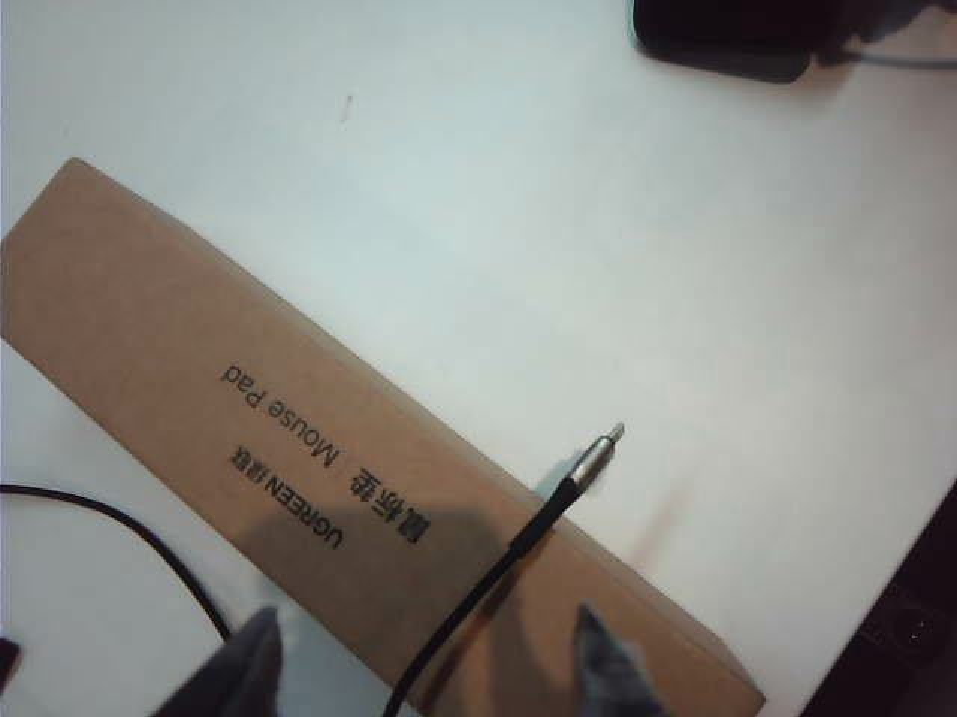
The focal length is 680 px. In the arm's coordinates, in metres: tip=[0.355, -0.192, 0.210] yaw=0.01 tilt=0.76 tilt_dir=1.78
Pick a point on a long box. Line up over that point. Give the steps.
Long box: pixel (361, 504)
Spot straight below the gripper: (528, 576)
Error right in the picture ≈ -0.053 m
Error up in the picture ≈ 0.021 m
Picture right, in the arm's axes = (cos(yaw), sin(yaw)) = (cos(0.01), sin(0.01)) = (1.000, 0.010)
Picture up, in the arm's axes = (-sin(yaw), cos(yaw)) = (-0.010, 1.000)
Move = error right · picture right + error up · picture up = -0.053 · (1.000, 0.010) + 0.021 · (-0.010, 1.000) = (-0.053, 0.020) m
Target = tip + move = (0.355, -0.192) + (-0.053, 0.020) = (0.302, -0.172) m
Distance to move = √((-0.053)² + 0.020²) = 0.057 m
Lined up already (within 0.02 m)? 0.057 ≥ 0.02, so no
